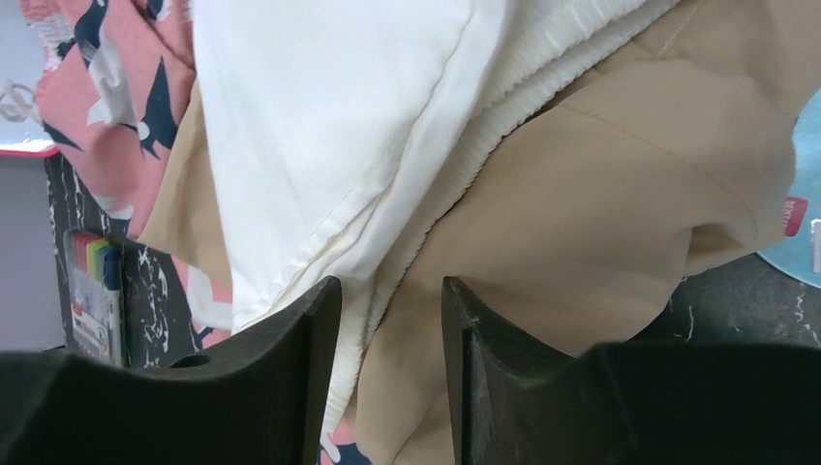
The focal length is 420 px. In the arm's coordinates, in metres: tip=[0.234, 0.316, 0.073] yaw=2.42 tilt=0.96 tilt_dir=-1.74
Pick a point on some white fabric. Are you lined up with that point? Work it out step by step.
White fabric: at (346, 84)
Spot straight below the gripper: (417, 278)
Gap right in the image: about -0.006 m
Gap up in the image: about 0.068 m
Image right, in the arm's axes = (cos(yaw), sin(yaw)) = (cos(2.42), sin(2.42)) = (-0.751, 0.661)
Image up, in the arm's axes = (-sin(yaw), cos(yaw)) = (-0.661, -0.751)
Move = gap right * image right + gap up * image up = -0.006 * (-0.751, 0.661) + 0.068 * (-0.661, -0.751) = (-0.040, -0.055) m
Target = tip + move = (0.234, 0.316) + (-0.040, -0.055) = (0.194, 0.261) m
Distance to move = sqrt((-0.040)^2 + (-0.055)^2) = 0.068 m
Lined up (within 0.02 m)? 0.068 >= 0.02, so no
